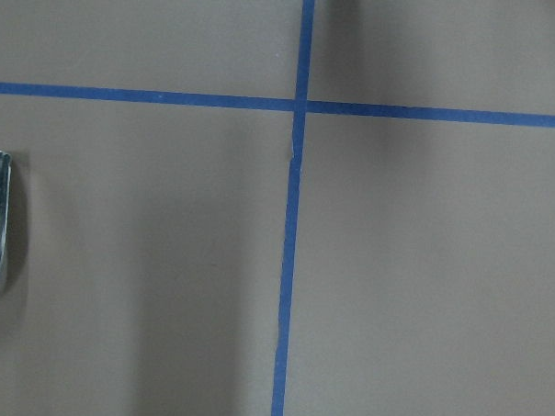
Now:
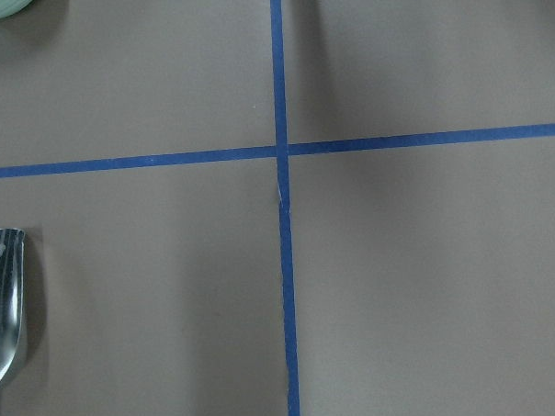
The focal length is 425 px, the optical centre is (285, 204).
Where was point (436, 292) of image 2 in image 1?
[433, 266]
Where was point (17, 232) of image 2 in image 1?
[2, 155]
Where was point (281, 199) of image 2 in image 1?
[293, 156]
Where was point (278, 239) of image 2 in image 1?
[285, 196]
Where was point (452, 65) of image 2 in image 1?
[483, 43]
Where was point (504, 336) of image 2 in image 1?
[491, 315]
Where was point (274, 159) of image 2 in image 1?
[290, 113]
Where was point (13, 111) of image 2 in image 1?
[6, 20]
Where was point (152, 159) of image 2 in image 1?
[159, 95]
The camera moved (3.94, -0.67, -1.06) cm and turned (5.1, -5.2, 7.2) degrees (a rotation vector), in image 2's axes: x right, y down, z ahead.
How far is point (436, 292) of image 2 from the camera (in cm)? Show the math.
Same point in image 1: (433, 266)
Lens distortion: small
Without the rotation = (433, 266) rotated by (-5.1, 5.2, -7.2) degrees = (490, 286)
Parallax in x = 490 - 436 = 54 px
Pixels from centre = 490 - 285 = 205 px
Depth = (focal length · move right - pixels from centre · move ahead) / parallax = (425 · 3.94 - 205 · (-1.06)) / 54 = (1674.5 - (-217.3)) / 54 = 1891.8 / 54 = 35.0 cm
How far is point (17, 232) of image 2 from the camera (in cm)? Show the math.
Same point in image 1: (2, 155)
Lens distortion: small
Without the rotation = (2, 155) rotated by (-5.1, 5.2, -7.2) degrees = (54, 226)
Parallax in x = 54 - 17 = 37 px
Pixels from centre = 54 - 285 = -231 px
Depth = (focal length · move right - pixels from centre · move ahead) / parallax = (425 · 3.94 - (-231) · (-1.06)) / 37 = (1674.5 - 244.86) / 37 = 1429.64 / 37 = 38.6 cm
